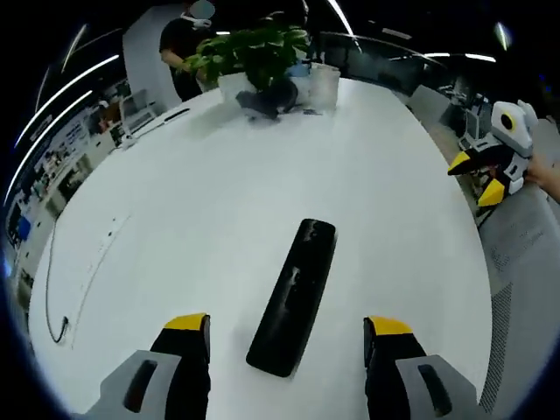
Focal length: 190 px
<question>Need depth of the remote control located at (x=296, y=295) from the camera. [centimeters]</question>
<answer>14 cm.</answer>
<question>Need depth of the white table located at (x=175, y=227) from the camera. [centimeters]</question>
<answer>21 cm.</answer>
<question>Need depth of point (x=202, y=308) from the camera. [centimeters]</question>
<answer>15 cm.</answer>
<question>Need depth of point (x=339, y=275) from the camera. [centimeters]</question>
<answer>17 cm.</answer>
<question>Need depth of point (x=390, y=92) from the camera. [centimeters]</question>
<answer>81 cm.</answer>
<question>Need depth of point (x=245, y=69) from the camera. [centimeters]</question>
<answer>34 cm.</answer>
